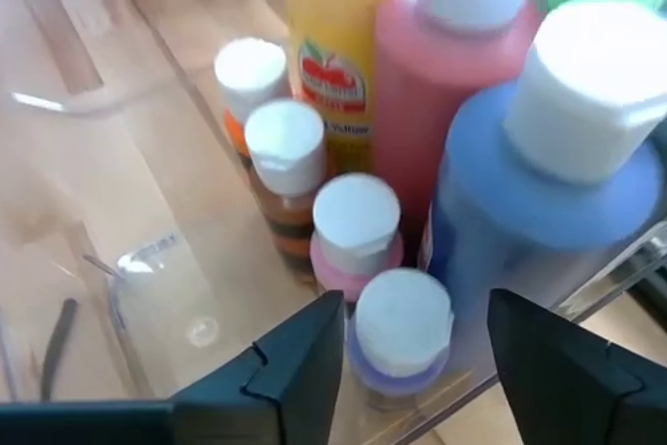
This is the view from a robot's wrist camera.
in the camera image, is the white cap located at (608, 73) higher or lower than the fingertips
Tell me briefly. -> The white cap located at (608, 73) is higher in the camera image.
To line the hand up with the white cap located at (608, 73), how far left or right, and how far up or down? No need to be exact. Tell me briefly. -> 27 mm right and 56 mm up.
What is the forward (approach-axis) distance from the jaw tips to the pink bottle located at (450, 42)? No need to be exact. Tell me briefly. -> Something like 26 mm.
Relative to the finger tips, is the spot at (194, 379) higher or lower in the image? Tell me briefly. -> The spot at (194, 379) is lower in the image.
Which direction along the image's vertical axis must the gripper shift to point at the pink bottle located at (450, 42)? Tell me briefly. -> I'd say up.
